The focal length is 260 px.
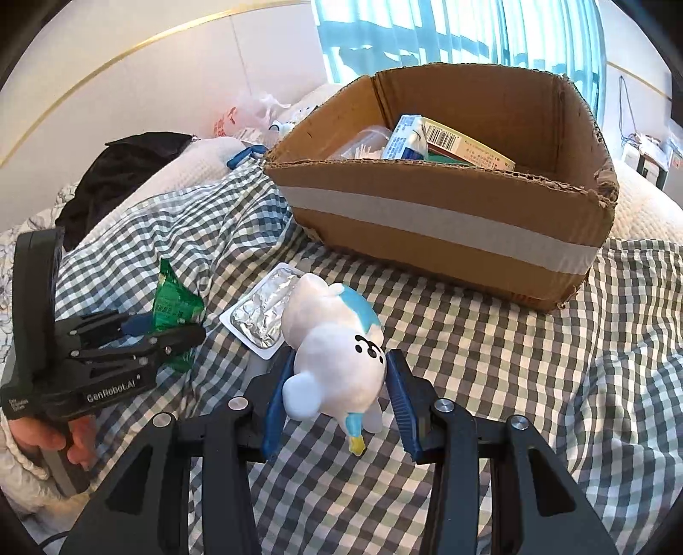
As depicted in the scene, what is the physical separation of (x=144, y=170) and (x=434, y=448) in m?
0.634

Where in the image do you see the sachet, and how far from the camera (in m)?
(172, 306), 0.168 m

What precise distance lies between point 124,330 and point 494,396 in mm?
292

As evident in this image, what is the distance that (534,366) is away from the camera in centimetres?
16.3

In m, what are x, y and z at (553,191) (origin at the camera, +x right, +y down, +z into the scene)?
(0.107, -0.050, 0.094)

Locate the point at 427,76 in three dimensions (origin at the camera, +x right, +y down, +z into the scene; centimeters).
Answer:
(10.7, -26.5, 23.4)

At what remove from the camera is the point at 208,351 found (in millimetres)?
242

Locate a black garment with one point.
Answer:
(124, 171)

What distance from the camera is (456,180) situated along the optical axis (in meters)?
0.127

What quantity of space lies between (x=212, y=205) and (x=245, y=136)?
38.9 cm

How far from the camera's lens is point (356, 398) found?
92 millimetres

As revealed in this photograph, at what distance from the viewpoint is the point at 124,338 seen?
0.169 meters

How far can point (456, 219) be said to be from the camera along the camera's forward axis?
6.00 inches

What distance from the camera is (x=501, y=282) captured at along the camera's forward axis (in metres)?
0.182

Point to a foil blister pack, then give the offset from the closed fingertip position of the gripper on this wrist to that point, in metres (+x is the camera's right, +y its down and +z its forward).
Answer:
[260, 312], offset (-0.077, -0.015, 0.106)

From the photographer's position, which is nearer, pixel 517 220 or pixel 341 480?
pixel 517 220

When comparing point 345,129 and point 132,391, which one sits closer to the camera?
point 132,391

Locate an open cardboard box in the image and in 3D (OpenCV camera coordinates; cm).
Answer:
(448, 229), at (7.2, -4.0, 16.5)

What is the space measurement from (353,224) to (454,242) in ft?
0.284

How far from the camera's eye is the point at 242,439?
0.206ft

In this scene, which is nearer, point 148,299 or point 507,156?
point 148,299

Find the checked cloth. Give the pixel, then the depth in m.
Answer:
(512, 363), 0.170 m
